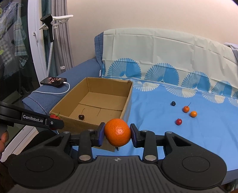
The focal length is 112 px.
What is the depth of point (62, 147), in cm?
6.5
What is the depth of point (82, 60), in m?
1.148
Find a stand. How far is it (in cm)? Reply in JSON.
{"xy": [62, 17], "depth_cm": 61.0}
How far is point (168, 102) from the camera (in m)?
0.620
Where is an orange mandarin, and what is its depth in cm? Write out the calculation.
Location: (117, 132)
Opposite edges: (110, 119), (124, 145)
Span in the image = √((124 - 110)² + (145 - 119)²) = 30 px
Real span ≈ 3.3 cm
Depth = focal length · real span / span in the image = 112 · 3.3 / 30 = 12.3 cm
